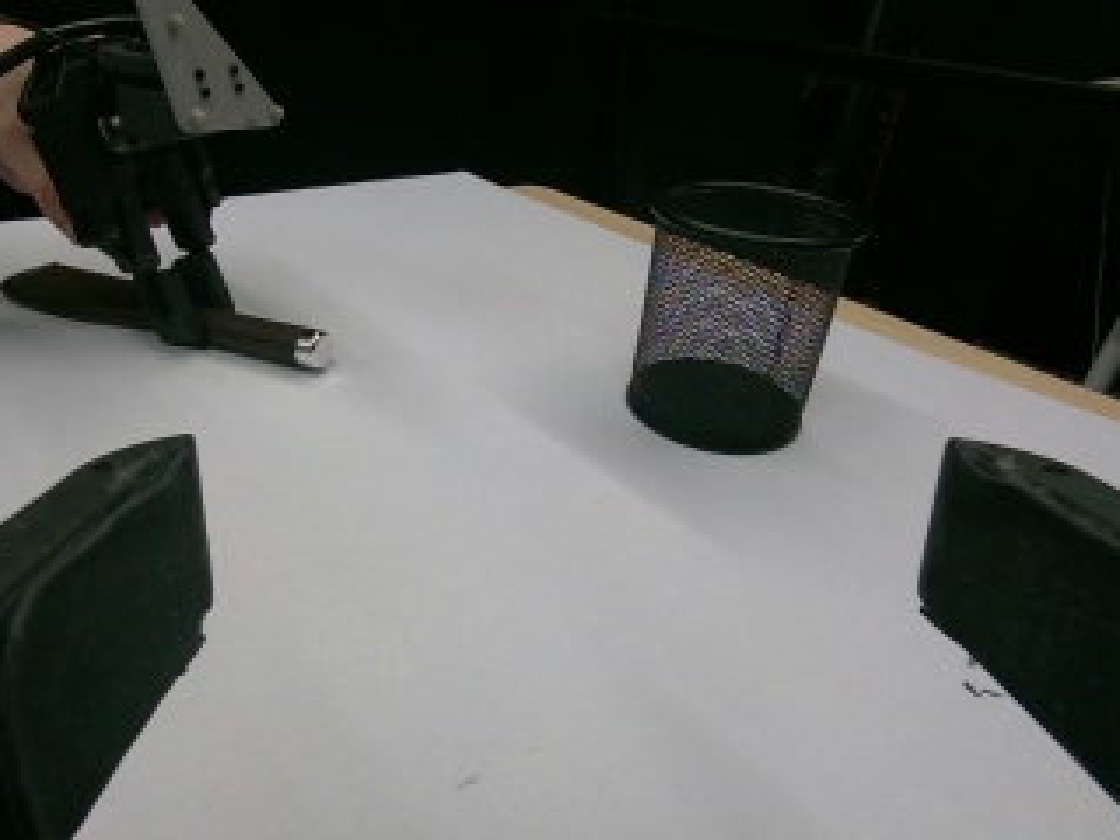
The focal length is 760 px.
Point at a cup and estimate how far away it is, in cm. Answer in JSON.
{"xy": [754, 239], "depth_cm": 29.0}
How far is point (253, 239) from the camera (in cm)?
55.1
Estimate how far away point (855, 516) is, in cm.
30.3
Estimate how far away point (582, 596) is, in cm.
25.6
